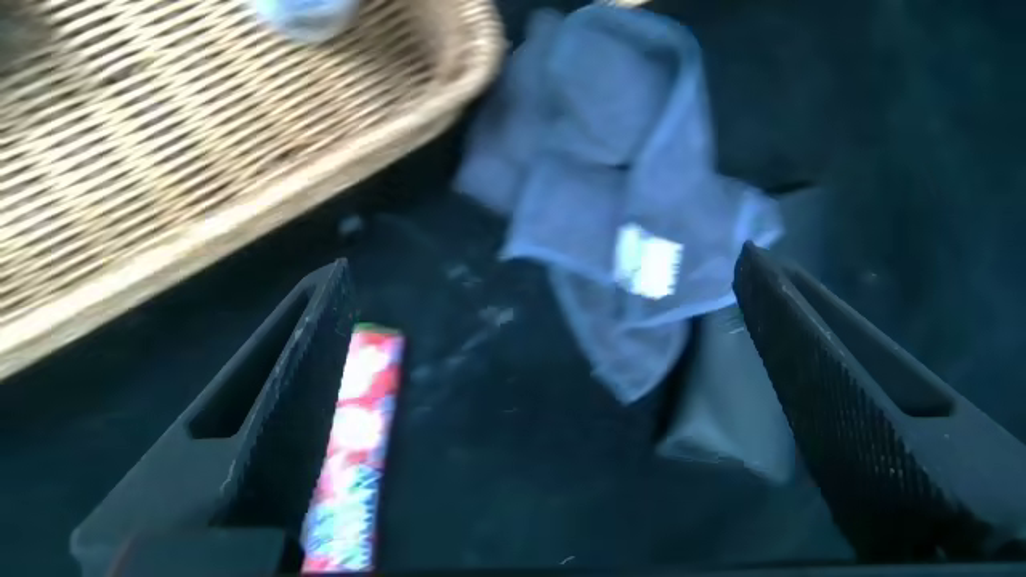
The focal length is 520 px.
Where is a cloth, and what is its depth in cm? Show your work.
Position in the image: (589, 159)
Edge pixels: (519, 48), (723, 305)
Span in pixels = sqrt((723 - 519)^2 + (305 - 48)^2) = 328 px
Real span ≈ 16.5 cm
Distance = focal length * real span / span in pixels = 520 * 16.5 / 328 = 26.2 cm
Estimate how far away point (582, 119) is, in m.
0.233
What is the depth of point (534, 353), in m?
0.281
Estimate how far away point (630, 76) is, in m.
0.231
